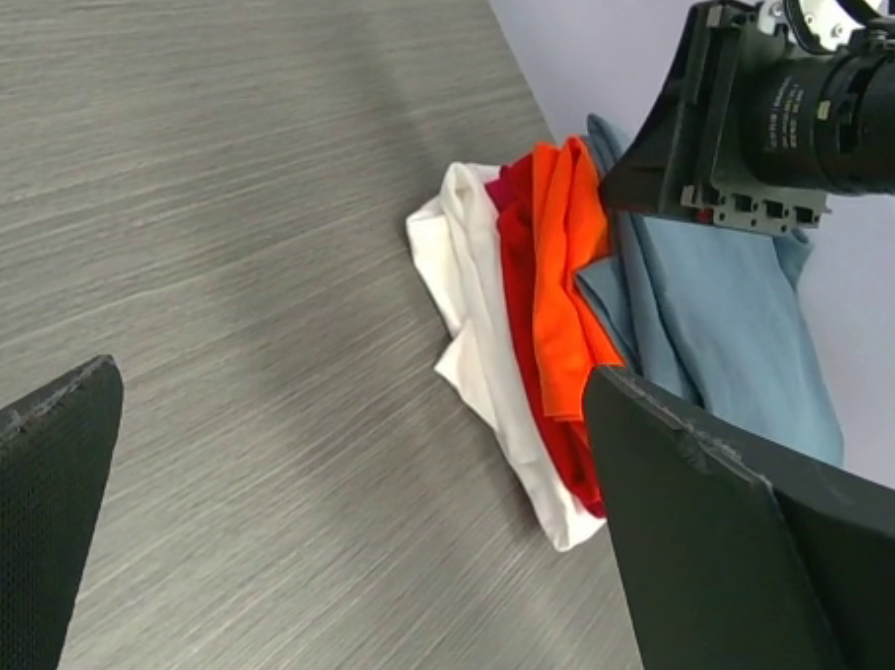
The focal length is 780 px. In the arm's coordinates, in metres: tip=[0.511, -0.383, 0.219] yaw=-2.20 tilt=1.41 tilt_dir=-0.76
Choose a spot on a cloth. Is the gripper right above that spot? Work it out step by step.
Cloth: pixel (456, 251)
Going straight down, the gripper lands at: (33, 523)
Offset right in the image ≈ 0.202 m
Offset up in the image ≈ 0.175 m
Image right, in the arm's axes = (cos(yaw), sin(yaw)) = (cos(-2.20), sin(-2.20)) = (-0.589, -0.808)
Image up, in the arm's axes = (-sin(yaw), cos(yaw)) = (0.808, -0.589)
Move = offset right · image right + offset up · image up = 0.202 · (-0.589, -0.808) + 0.175 · (0.808, -0.589) = (0.022, -0.266) m
New position = tip + move = (0.511, -0.383) + (0.022, -0.266) = (0.533, -0.649) m
Distance to move = √(0.022² + (-0.266)²) = 0.267 m
Lined up (within 0.02 m)? 0.267 ≥ 0.02, so no
